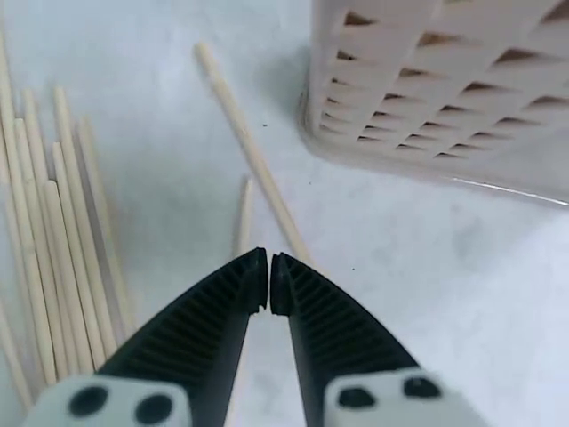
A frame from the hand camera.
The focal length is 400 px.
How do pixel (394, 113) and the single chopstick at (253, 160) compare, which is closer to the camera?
pixel (394, 113)

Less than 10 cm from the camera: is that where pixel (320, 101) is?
no

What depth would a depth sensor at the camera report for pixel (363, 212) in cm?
19.4 cm

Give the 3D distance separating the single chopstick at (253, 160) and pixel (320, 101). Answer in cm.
6.5 cm

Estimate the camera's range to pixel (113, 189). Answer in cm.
19.6 cm

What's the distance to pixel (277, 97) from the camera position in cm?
20.2 cm

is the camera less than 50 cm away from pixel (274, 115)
yes

